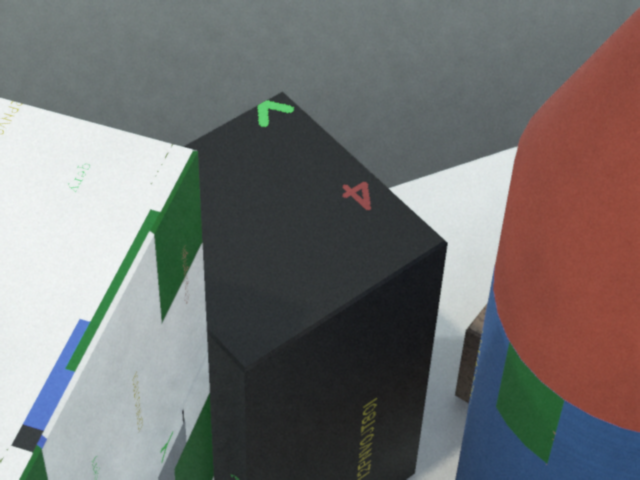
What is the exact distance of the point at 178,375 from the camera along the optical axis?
0.350m

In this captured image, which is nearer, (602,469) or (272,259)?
(602,469)

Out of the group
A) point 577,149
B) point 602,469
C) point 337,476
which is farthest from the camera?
point 337,476

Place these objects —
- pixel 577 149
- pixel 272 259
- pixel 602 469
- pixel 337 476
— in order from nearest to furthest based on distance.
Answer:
pixel 577 149, pixel 602 469, pixel 272 259, pixel 337 476

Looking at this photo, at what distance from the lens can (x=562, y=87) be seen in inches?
12.71

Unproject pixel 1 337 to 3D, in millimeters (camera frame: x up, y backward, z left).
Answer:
(-18, -285, 58)

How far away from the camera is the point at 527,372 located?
339 millimetres

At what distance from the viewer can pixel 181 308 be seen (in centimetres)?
33.7

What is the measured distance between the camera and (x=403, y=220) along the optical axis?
407 mm

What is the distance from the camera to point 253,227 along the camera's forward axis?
40.4 cm

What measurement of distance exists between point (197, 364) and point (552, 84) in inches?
30.35

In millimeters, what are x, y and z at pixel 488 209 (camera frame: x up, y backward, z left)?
(11, -564, -61)

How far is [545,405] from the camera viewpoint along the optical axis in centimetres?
33.9

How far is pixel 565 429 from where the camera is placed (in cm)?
33.9

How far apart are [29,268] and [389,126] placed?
0.771 meters

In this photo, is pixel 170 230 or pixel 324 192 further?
pixel 324 192

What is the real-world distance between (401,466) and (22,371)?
0.723 ft

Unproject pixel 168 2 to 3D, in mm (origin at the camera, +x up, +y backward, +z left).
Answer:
(135, -886, 86)

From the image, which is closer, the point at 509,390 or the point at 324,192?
the point at 509,390

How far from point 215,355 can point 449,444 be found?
138 mm

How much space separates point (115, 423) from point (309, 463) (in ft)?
0.430

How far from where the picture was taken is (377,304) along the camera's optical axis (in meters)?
0.399
